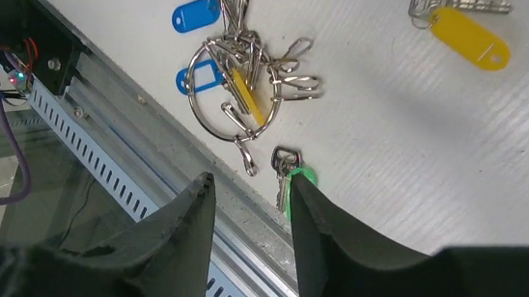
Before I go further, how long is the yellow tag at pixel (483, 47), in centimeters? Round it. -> Along its longest axis, the yellow tag at pixel (483, 47) measures 5 centimeters.
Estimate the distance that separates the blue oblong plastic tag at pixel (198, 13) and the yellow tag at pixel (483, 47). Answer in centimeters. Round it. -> Between the blue oblong plastic tag at pixel (198, 13) and the yellow tag at pixel (483, 47), the distance is 20 centimeters.
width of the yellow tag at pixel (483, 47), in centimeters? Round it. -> The estimated width of the yellow tag at pixel (483, 47) is 2 centimeters.
